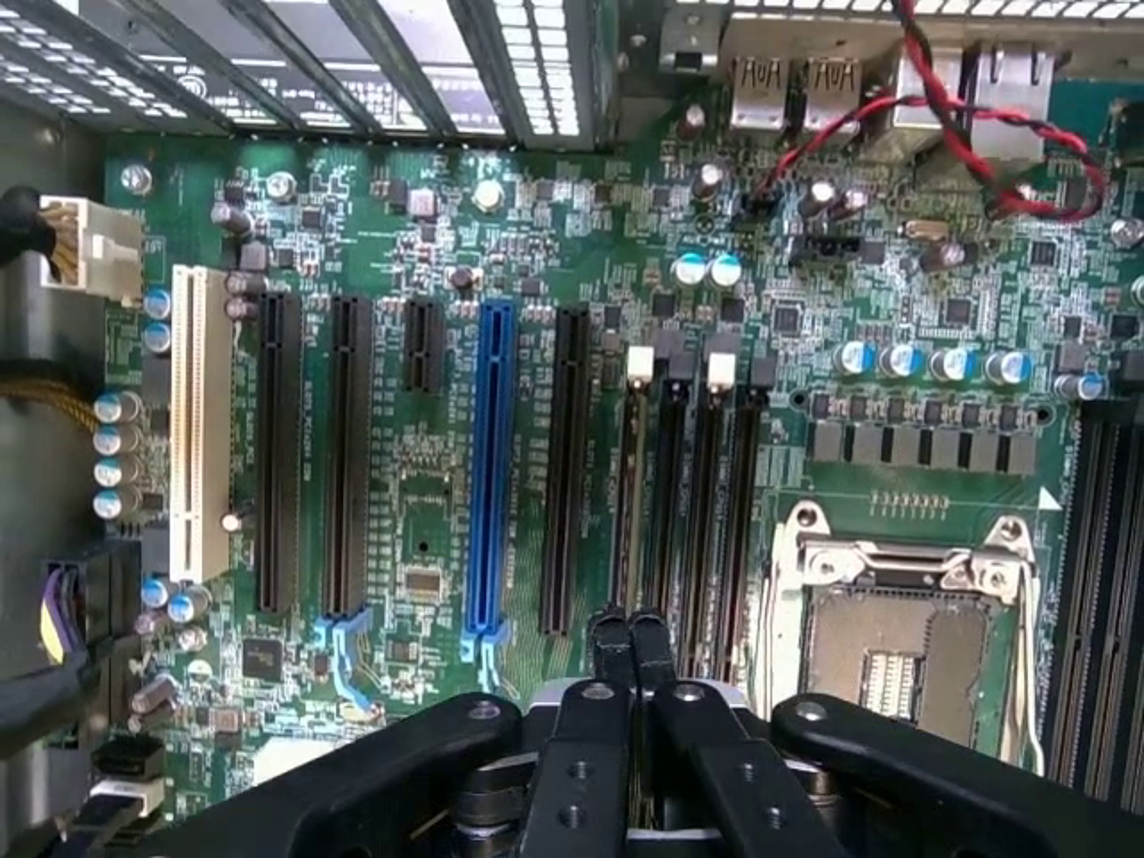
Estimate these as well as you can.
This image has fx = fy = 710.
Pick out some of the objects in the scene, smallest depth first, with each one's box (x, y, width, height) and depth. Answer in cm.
- white power connector: [41, 197, 102, 109]; 18.0 cm
- black expansion slot: [711, 388, 56, 295]; 18.0 cm
- black expansion slot: [644, 379, 46, 236]; 18.2 cm
- white expansion slot: [170, 266, 62, 317]; 18.4 cm
- blue expansion slot: [461, 299, 56, 364]; 18.7 cm
- black expansion slot: [402, 297, 45, 98]; 18.7 cm
- black expansion slot: [254, 293, 48, 320]; 18.7 cm
- black expansion slot: [540, 304, 52, 331]; 18.9 cm
- green motherboard: [107, 118, 1037, 701]; 19.0 cm
- black expansion slot: [1044, 406, 100, 407]; 19.4 cm
- black memory slot: [677, 390, 47, 286]; 19.4 cm
- black expansion slot: [322, 297, 52, 320]; 19.4 cm
- black expansion slot: [610, 386, 39, 225]; 19.7 cm
- white power connector: [89, 778, 75, 41]; 20.7 cm

